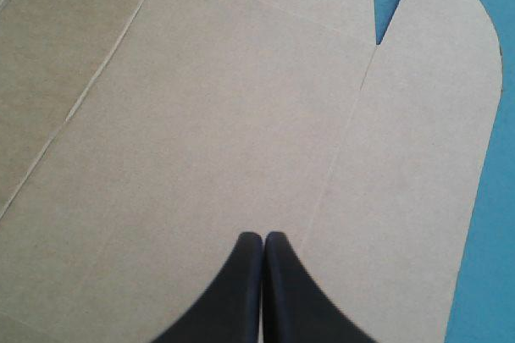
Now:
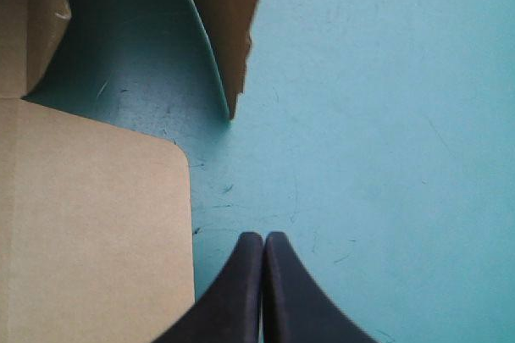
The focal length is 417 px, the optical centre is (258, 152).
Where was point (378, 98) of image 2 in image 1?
out of view
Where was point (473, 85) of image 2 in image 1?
out of view
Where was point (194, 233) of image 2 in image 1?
hidden
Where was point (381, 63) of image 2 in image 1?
out of view
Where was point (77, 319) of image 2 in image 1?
out of view
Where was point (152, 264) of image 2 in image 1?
hidden
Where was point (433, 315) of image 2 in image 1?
out of view
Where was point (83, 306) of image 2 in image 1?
out of view
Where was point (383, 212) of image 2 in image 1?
out of view
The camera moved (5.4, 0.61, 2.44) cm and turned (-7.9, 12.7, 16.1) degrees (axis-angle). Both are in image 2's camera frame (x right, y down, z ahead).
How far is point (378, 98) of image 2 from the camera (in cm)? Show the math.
In image 1: out of view, so can't triangulate
Estimated depth: about 30.5 cm
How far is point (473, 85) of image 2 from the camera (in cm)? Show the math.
In image 1: out of view, so can't triangulate
Estimated depth: about 32.5 cm
